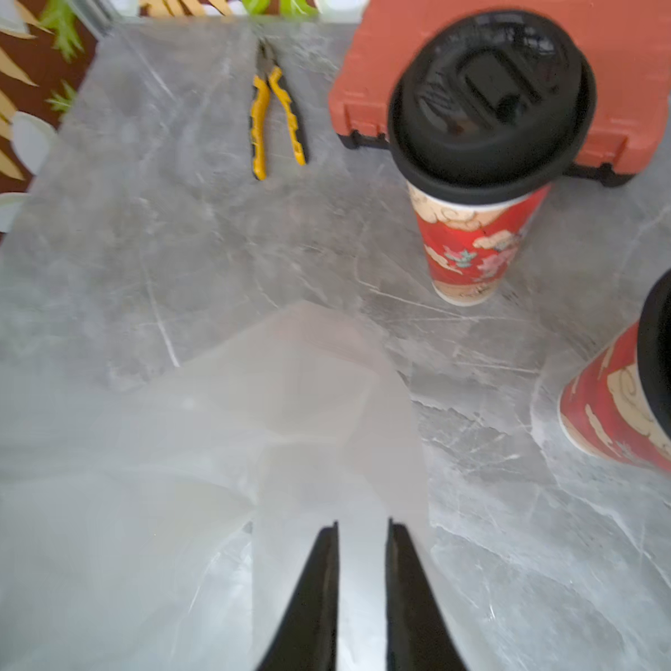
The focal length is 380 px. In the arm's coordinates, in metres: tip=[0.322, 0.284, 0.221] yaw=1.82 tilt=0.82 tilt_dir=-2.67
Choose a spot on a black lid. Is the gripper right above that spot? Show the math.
Black lid: at (494, 101)
Going straight down, the gripper lands at: (417, 498)
Gap right in the image ≈ 0.053 m
Gap up in the image ≈ 0.151 m
Image right, in the arm's axes = (cos(yaw), sin(yaw)) = (cos(1.82), sin(1.82)) = (-0.247, 0.969)
Image up, in the arm's axes = (-sin(yaw), cos(yaw)) = (-0.969, -0.247)
Move = gap right × image right + gap up × image up = 0.053 × (-0.247, 0.969) + 0.151 × (-0.969, -0.247) = (-0.159, 0.014) m
Target = tip + move = (0.322, 0.284) + (-0.159, 0.014) = (0.163, 0.298) m
Distance to move = √((-0.159)² + 0.014²) = 0.160 m
Lined up (within 0.02 m)? 0.160 ≥ 0.02, so no
